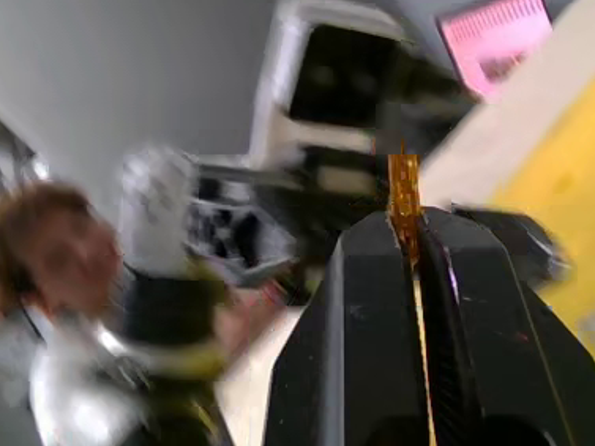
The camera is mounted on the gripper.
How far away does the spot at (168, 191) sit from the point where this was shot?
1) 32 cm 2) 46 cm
1
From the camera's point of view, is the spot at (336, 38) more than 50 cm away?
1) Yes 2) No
2
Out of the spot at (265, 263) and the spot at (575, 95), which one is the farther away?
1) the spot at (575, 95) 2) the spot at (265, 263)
1
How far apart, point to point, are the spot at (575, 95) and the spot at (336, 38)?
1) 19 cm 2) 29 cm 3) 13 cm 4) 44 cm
4
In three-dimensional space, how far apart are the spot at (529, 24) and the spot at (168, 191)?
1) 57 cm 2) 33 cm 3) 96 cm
3
